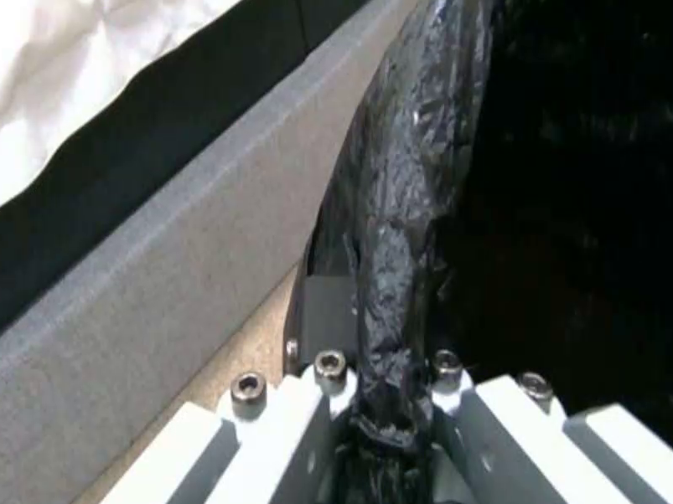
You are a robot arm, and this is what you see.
Give me the depth of the surface at (274, 434).
A. 3 inches
B. 2 inches
A.
How far is the surface at (214, 163) to the surface at (401, 437)?
A. 7 inches
B. 10 inches
C. 15 inches
C.
Out of the surface at (117, 463) and the surface at (401, 437), which one is the farther away?
A. the surface at (401, 437)
B. the surface at (117, 463)
B.
